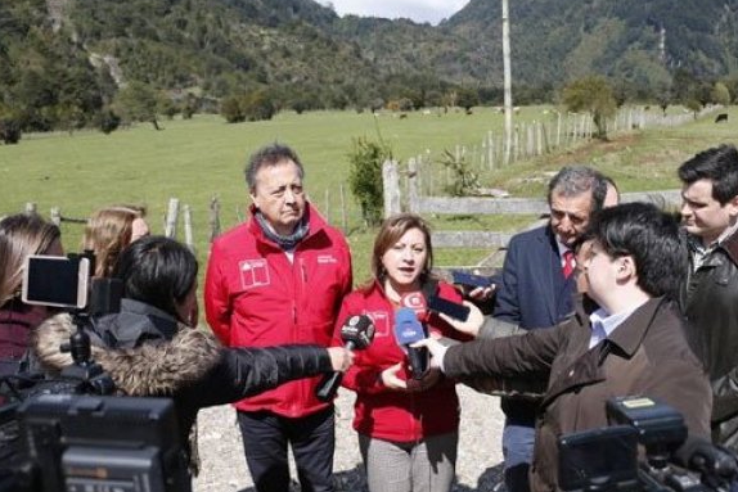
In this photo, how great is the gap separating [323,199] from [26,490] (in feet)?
60.7

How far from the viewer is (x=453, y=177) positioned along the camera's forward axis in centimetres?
1840

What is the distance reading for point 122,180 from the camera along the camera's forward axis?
29475 mm

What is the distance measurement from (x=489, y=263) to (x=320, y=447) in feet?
22.8

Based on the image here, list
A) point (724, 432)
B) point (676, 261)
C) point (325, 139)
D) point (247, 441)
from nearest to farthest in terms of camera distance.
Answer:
point (676, 261)
point (724, 432)
point (247, 441)
point (325, 139)

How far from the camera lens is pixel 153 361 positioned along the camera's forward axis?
2105mm

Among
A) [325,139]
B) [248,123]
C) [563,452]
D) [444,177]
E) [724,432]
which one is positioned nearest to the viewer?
[563,452]

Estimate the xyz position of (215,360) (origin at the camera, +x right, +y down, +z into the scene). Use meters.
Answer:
(-0.45, 0.34, 2.27)

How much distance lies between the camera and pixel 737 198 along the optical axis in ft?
10.1

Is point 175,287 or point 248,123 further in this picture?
point 248,123

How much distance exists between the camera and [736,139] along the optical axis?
3105cm

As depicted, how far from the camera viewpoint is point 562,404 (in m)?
2.07

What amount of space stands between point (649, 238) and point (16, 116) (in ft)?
242

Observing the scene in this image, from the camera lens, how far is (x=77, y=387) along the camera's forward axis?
1.81 metres

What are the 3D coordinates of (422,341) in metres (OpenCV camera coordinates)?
(0.20, 0.36, 2.88)

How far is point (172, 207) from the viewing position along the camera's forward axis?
35.3ft

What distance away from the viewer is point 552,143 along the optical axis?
32.0 metres

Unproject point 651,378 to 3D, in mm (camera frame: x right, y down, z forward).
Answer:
(679, 318, 1844)

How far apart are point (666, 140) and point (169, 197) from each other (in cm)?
1852

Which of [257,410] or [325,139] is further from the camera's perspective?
[325,139]

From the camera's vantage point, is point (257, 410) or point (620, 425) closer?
point (620, 425)

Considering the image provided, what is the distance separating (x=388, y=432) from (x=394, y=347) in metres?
0.36

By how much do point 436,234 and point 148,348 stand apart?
645 centimetres
